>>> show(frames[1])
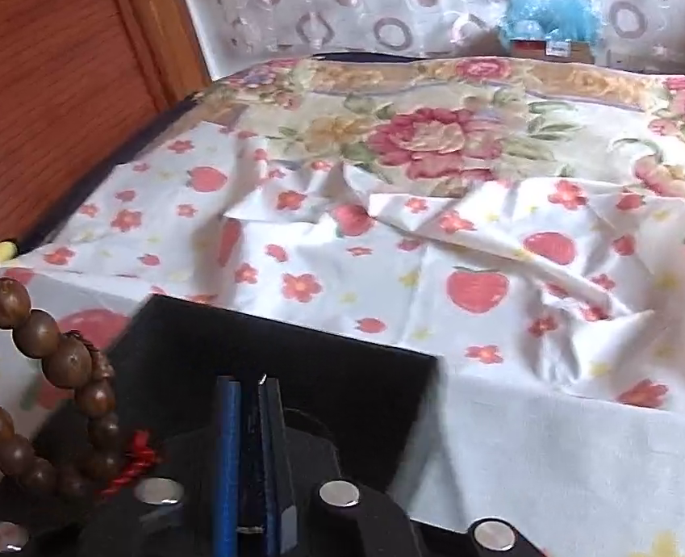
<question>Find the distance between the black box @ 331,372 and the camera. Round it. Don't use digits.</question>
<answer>Eighteen centimetres.</answer>
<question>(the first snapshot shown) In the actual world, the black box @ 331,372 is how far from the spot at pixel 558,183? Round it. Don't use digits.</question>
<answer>Seventy-one centimetres.</answer>
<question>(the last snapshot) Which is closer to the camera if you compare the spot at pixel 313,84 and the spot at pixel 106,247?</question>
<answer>The spot at pixel 106,247.</answer>
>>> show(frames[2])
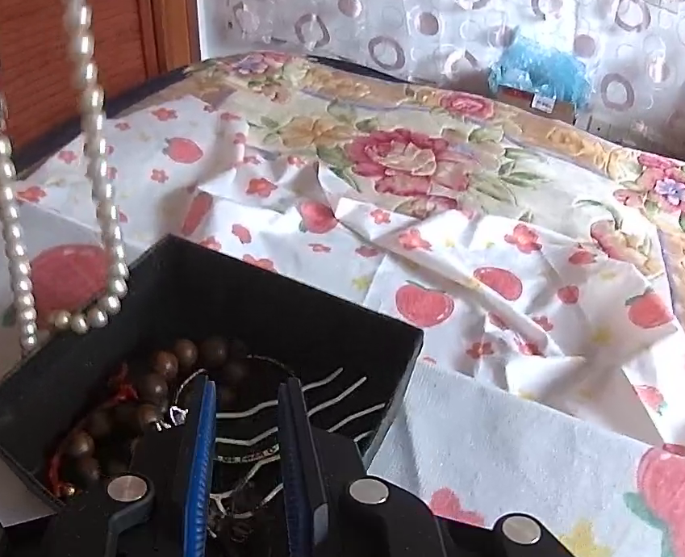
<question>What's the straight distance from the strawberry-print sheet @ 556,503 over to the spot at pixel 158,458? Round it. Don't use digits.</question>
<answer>Nineteen centimetres.</answer>
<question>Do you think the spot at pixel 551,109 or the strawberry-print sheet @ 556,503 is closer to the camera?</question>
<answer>The strawberry-print sheet @ 556,503.</answer>
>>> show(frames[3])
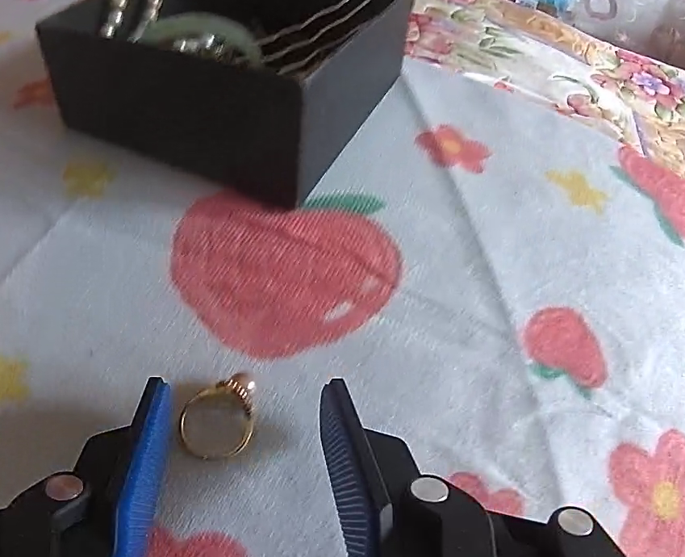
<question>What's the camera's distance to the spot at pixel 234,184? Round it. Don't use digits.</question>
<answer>Eighteen centimetres.</answer>
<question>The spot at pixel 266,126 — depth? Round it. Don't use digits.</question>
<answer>Sixteen centimetres.</answer>
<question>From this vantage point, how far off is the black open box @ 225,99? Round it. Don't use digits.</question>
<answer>Fifteen centimetres.</answer>
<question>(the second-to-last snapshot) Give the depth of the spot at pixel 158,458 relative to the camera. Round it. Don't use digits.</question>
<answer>Nine centimetres.</answer>
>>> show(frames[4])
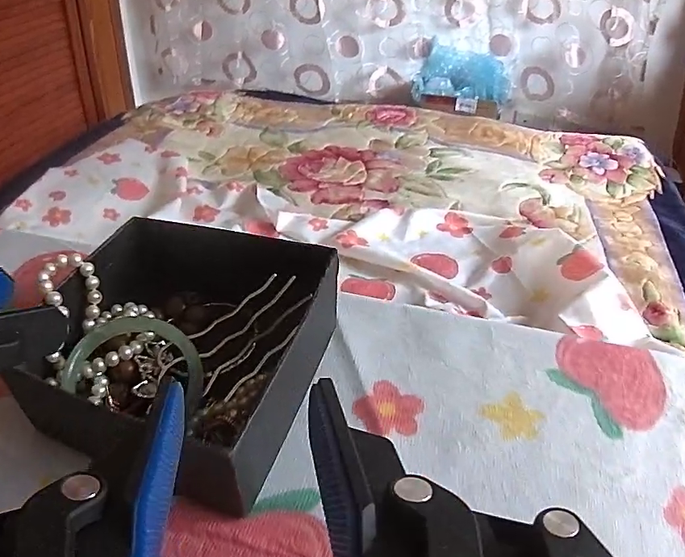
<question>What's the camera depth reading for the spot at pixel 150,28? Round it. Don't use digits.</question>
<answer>One hundred ninety-five centimetres.</answer>
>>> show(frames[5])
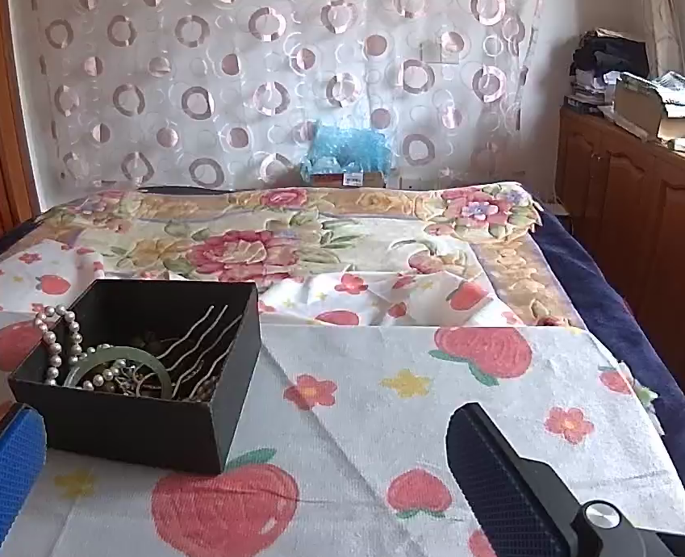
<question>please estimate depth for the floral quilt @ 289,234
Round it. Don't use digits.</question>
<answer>One hundred twenty-six centimetres.</answer>
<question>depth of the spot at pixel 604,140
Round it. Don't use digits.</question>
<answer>One hundred seventy centimetres.</answer>
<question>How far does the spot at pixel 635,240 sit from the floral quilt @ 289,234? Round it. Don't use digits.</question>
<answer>One hundred twenty-one centimetres.</answer>
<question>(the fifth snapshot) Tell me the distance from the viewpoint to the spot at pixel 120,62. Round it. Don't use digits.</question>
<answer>One hundred eighty-eight centimetres.</answer>
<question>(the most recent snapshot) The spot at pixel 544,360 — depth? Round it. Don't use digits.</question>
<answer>Thirty-six centimetres.</answer>
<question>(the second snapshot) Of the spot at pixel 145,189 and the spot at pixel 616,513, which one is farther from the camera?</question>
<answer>The spot at pixel 145,189.</answer>
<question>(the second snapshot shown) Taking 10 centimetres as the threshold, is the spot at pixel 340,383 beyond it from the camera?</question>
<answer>Yep.</answer>
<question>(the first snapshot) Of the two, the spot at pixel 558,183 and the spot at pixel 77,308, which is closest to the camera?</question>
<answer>The spot at pixel 77,308.</answer>
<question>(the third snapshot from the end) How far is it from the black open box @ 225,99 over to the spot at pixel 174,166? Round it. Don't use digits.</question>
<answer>Five centimetres.</answer>
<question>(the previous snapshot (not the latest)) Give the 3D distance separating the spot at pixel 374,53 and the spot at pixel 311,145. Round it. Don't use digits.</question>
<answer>Ninety-four centimetres.</answer>
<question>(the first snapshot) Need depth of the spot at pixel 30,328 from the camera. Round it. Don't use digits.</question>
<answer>Ten centimetres.</answer>
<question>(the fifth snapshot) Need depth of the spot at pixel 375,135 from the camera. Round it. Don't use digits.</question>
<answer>Two hundred five centimetres.</answer>
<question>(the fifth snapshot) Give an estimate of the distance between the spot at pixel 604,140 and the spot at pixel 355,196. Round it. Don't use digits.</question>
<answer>One hundred eight centimetres.</answer>
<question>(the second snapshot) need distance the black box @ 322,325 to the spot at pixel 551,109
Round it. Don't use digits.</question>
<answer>One hundred sixty-six centimetres.</answer>
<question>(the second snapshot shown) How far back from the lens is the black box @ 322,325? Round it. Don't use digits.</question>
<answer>Twenty-one centimetres.</answer>
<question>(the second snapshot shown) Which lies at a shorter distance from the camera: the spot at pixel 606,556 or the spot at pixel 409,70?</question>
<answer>The spot at pixel 606,556.</answer>
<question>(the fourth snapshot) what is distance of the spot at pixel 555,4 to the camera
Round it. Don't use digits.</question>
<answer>One hundred fifty-eight centimetres.</answer>
